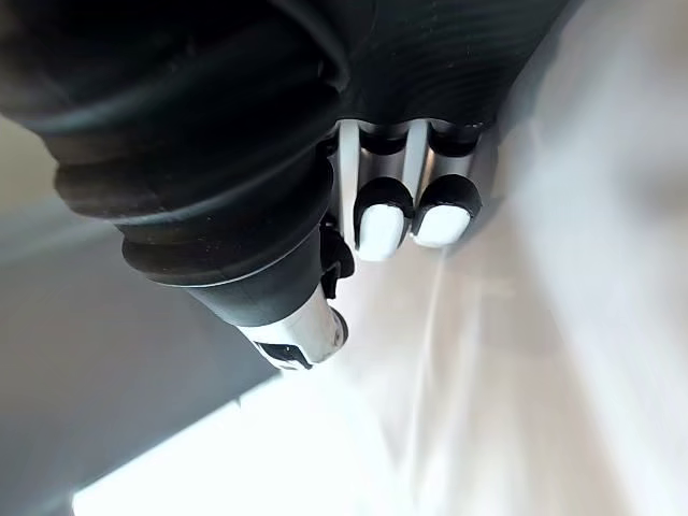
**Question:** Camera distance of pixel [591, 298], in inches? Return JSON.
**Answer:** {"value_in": 2.6}

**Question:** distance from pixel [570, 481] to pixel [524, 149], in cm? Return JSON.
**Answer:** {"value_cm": 8.0}

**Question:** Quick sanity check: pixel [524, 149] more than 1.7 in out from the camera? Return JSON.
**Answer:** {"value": true}

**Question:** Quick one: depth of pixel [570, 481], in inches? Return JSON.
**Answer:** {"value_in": 3.0}

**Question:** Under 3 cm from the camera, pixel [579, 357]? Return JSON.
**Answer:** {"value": false}

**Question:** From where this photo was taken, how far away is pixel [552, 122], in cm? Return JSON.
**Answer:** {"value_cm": 6.9}

